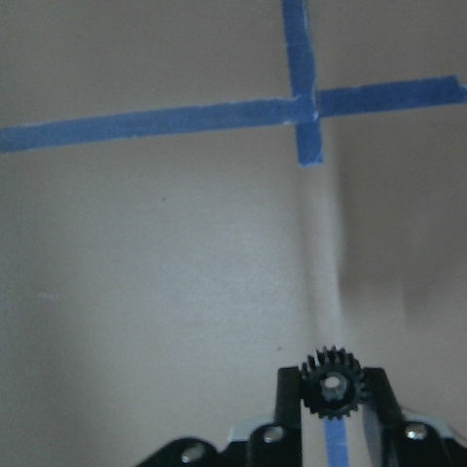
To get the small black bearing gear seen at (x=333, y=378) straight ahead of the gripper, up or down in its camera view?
up
